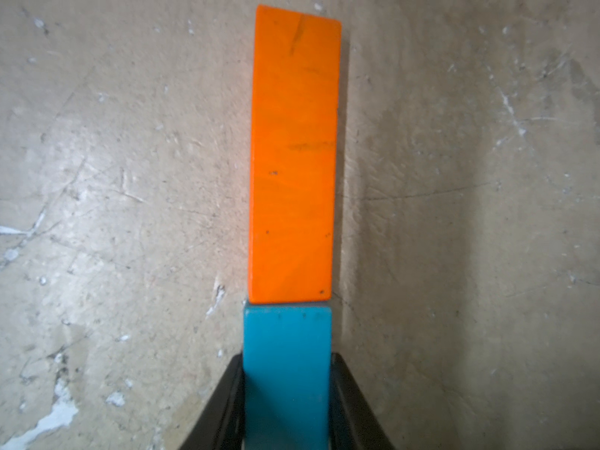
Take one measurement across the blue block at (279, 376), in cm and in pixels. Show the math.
Physical size ≈ 2.8 cm
Opposite edges: (245, 376), (329, 376)
Apparent size = 329 - 245 = 84 px
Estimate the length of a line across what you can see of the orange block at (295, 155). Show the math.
Physical size ≈ 2.8 cm
Opposite edges: (251, 154), (335, 157)
Apparent size = √((335 - 251)² + (157 - 154)²) = 84 px
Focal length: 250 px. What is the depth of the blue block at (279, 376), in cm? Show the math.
Distance = focal length · physical size / apparent size = 250 · 2.8 / 84 = 8.3 cm
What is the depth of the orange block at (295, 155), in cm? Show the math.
Distance = focal length · physical size / apparent size = 250 · 2.8 / 84 = 8.3 cm
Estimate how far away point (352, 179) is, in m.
0.104
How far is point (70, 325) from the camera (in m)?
0.086
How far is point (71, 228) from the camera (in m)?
0.085
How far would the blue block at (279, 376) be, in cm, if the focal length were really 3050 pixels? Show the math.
Distance = focal length · physical size / apparent size = 3050 · 2.8 / 84 = 101.7 cm
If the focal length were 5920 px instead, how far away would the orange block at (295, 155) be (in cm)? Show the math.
Distance = focal length · physical size / apparent size = 5920 · 2.8 / 84 = 197.3 cm
